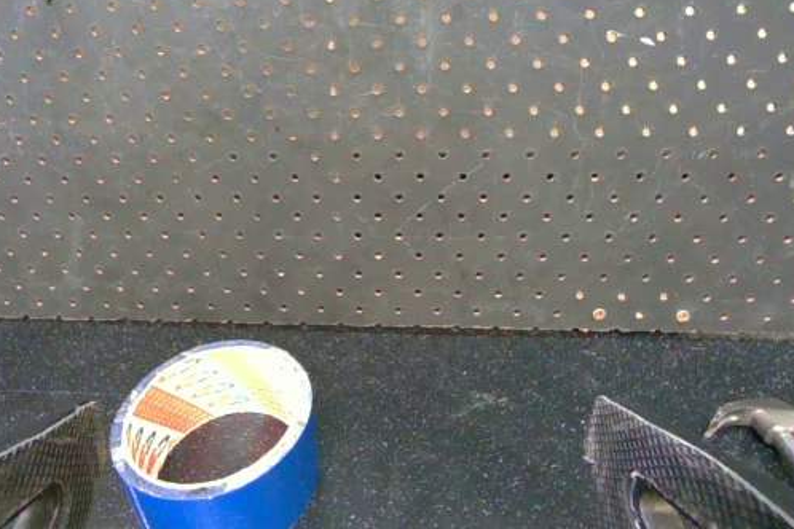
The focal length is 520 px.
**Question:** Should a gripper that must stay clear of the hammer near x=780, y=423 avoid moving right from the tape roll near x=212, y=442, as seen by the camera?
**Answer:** yes

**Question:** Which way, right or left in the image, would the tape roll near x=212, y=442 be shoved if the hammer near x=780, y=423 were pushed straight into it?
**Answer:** left

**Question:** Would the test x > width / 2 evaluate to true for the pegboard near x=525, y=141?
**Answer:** yes

